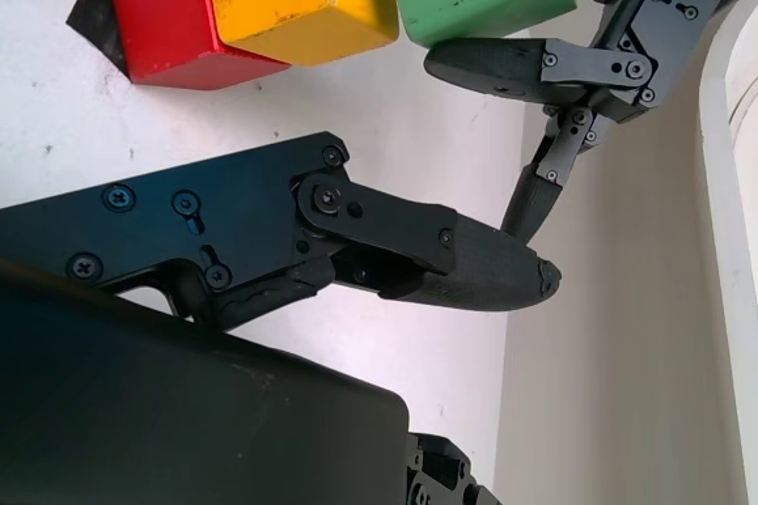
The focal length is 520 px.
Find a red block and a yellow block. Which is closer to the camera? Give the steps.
Red block: pixel (174, 47), depth: about 18.1 cm
Yellow block: pixel (308, 11), depth: about 15.7 cm
Compare the depths: 15.7 < 18.1
Closer: yellow block
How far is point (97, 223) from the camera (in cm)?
7.2
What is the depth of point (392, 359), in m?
0.394
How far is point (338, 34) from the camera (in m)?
0.178
